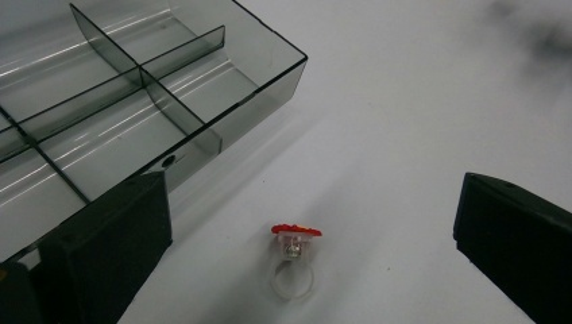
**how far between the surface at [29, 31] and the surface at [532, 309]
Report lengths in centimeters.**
25.4 cm

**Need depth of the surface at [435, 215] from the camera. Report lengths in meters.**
0.182 m

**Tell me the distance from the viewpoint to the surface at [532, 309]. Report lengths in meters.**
0.066 m

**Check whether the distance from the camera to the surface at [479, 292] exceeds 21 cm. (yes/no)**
No

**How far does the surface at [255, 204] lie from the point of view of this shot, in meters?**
0.159 m

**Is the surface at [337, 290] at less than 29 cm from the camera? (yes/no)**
Yes

